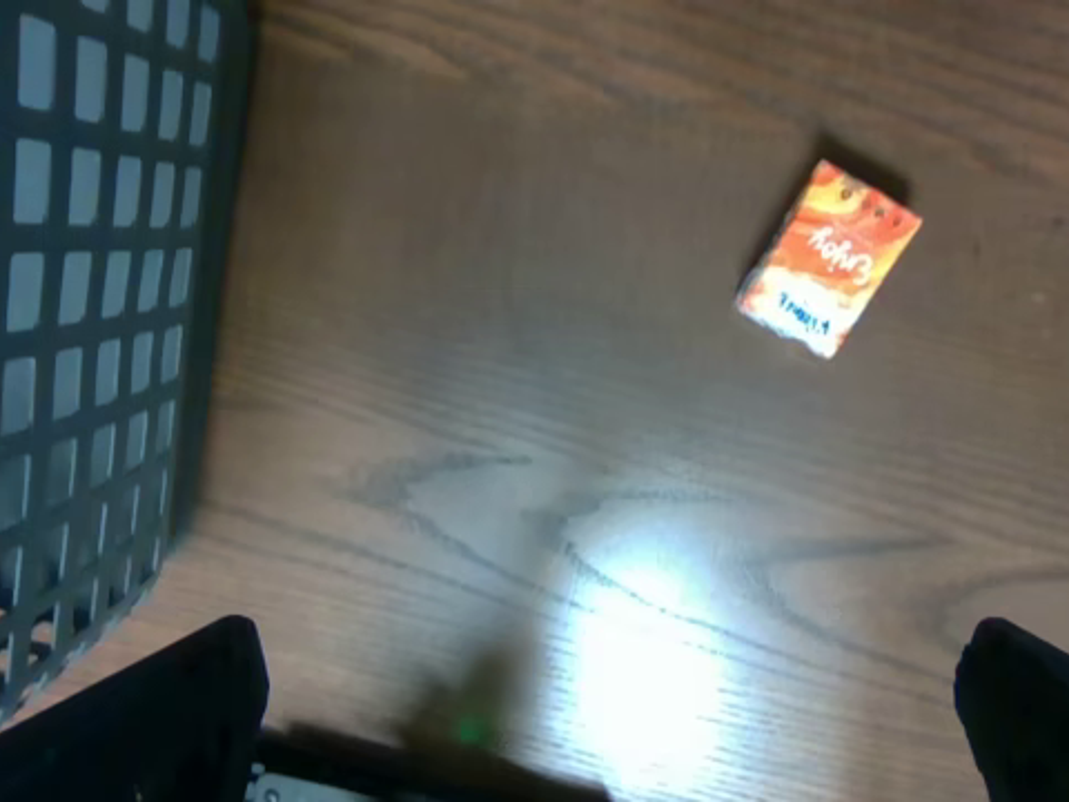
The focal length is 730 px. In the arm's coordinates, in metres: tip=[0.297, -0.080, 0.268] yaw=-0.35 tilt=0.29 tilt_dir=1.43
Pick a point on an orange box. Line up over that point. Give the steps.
Orange box: pixel (849, 230)
Where the gripper would land: (641, 374)
Gap right in the image ≈ 0.089 m
Gap up in the image ≈ 0.071 m
Image right, in the arm's axes = (cos(yaw), sin(yaw)) = (cos(-0.35), sin(-0.35)) = (0.939, -0.343)
Image up, in the arm's axes = (-sin(yaw), cos(yaw)) = (0.343, 0.939)
Move = gap right × image right + gap up × image up = 0.089 × (0.939, -0.343) + 0.071 × (0.343, 0.939) = (0.108, 0.036) m
Goal = tip + move = (0.297, -0.080) + (0.108, 0.036) = (0.405, -0.044) m
Length of the move = √(0.108² + 0.036²) = 0.114 m
Lined up before moving (within 0.02 m)? 0.114 ≥ 0.02, so no
